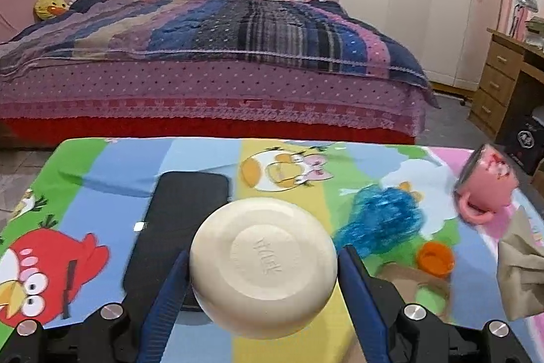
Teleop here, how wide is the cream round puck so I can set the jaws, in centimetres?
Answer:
5.4 centimeters
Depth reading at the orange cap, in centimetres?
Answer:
25.6 centimeters
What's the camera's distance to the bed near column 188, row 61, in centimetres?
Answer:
94.5 centimeters
